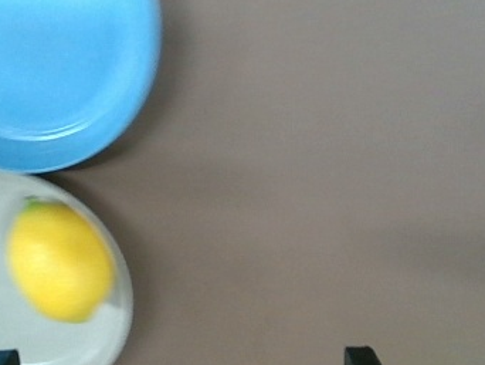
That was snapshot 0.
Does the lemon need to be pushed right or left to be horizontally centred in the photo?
right
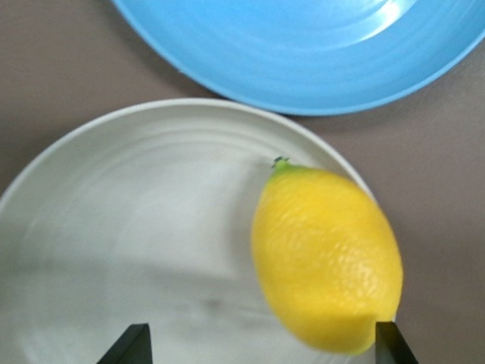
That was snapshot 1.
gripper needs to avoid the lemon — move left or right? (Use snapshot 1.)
left
